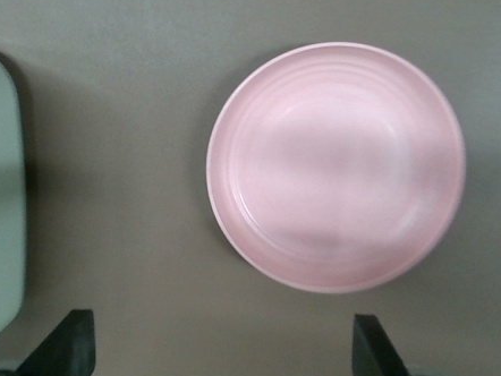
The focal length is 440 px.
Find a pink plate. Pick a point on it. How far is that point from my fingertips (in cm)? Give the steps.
Where the fingertips would meet: at (224, 337), depth: about 16.4 cm
Pink plate: at (334, 171), depth: about 36.0 cm
Forward = object depth - fingertip depth = 36.0 - 16.4 = 19.6 cm
Right of the fingertips: about 7.8 cm
Down from the fingertips: about -6.2 cm
Straight-line distance = sqrt(forward^2 + right^2 + down^2) = sqrt(19.6^2 + 7.8^2 + (-6.2)^2) = 22.0 cm
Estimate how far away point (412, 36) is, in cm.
33.7
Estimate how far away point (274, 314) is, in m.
0.386
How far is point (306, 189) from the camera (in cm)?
36.4
